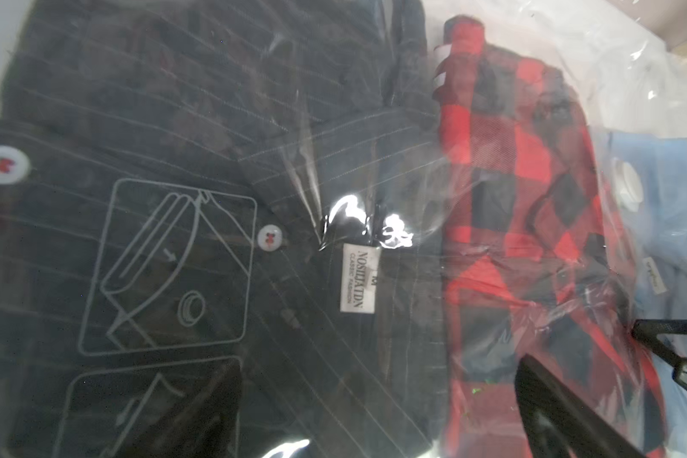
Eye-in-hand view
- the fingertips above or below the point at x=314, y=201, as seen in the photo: below
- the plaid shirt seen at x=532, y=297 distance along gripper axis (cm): 8
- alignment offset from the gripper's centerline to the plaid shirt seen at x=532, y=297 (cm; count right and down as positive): (10, 5)
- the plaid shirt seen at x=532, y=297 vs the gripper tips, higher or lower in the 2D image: higher
